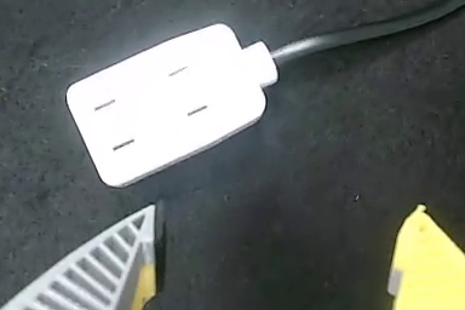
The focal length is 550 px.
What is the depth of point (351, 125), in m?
0.16
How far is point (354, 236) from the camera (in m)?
0.16
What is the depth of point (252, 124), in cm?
16.5
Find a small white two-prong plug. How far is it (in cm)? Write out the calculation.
Pixel: (166, 103)
Edges: (85, 141), (269, 55)
Span in pixels = √((269 - 85)² + (141 - 55)²) = 203 px
Actual span ≈ 5.7 cm
Depth = focal length · actual span / span in pixels = 550 · 5.7 / 203 = 15.4 cm
